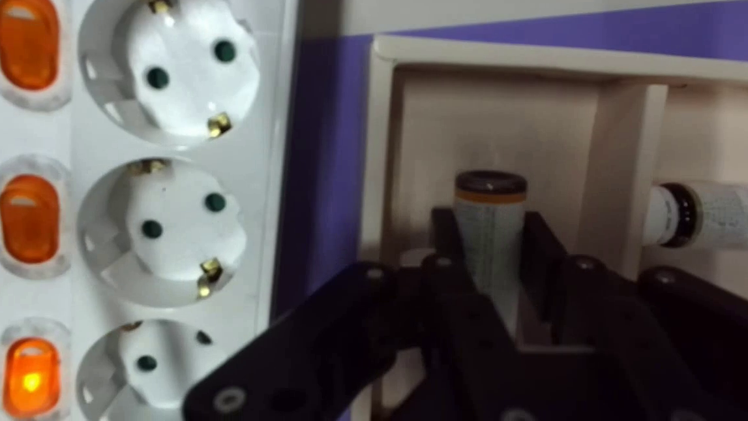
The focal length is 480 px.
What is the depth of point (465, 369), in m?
0.080
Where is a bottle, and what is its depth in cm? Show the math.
Pixel: (705, 214)
Edges: (729, 248), (731, 185)
Size in the image = sqrt((731 - 729)^2 + (248 - 185)^2) = 63 px
Actual size ≈ 2.2 cm
Distance = focal length * actual size / size in the image = 480 * 2.2 / 63 = 16.8 cm
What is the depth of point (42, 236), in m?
0.117
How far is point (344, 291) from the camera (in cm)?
11.2
